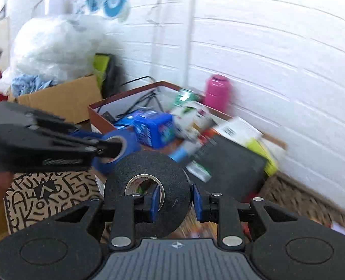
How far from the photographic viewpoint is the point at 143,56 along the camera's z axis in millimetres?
691

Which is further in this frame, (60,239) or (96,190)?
(96,190)

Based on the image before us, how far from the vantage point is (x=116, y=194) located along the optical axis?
0.131m

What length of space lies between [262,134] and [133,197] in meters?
0.364

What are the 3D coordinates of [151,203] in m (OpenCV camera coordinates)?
(-0.011, 0.033, 0.095)

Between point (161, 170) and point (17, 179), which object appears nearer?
point (161, 170)

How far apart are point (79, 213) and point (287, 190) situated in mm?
466

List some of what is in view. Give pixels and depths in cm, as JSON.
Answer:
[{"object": "box", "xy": [96, 113], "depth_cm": 43.9}, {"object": "patterned cloth", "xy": [45, 195], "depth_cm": 33.9}, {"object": "black tape roll", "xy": [121, 179], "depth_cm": 13.7}]

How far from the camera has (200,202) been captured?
9.9cm

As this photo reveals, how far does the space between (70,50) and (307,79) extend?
77.4 cm

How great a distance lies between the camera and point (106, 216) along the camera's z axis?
0.268ft

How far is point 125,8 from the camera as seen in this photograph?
653mm

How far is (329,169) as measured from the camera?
35.8 centimetres

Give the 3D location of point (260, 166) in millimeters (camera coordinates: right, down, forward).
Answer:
(119, 36, 236)

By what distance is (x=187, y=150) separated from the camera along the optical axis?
351mm

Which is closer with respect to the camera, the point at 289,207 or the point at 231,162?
the point at 231,162

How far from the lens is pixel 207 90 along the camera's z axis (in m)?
0.483

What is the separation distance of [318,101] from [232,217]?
429mm
